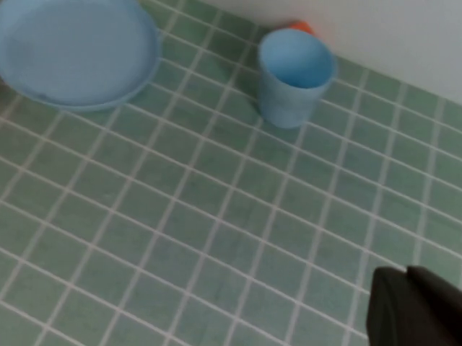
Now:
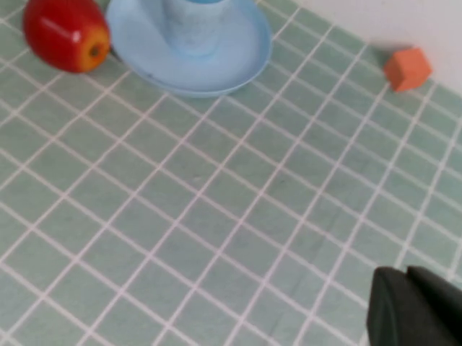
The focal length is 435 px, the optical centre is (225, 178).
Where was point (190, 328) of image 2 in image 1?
out of view
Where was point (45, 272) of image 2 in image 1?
out of view
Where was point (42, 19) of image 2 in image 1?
out of view
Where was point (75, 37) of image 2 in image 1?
out of view
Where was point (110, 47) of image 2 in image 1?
out of view
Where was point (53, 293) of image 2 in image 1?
out of view
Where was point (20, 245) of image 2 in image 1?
out of view
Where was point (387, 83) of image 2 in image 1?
hidden
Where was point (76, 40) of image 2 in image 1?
out of view
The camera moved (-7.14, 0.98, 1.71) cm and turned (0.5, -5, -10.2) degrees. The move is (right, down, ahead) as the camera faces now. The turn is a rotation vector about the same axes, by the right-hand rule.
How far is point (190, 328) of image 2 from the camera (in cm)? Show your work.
Same point in image 1: out of view, so can't triangulate
Estimated depth: about 36.5 cm
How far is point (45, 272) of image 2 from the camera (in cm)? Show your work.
Same point in image 1: out of view, so can't triangulate
Estimated depth: about 36.8 cm
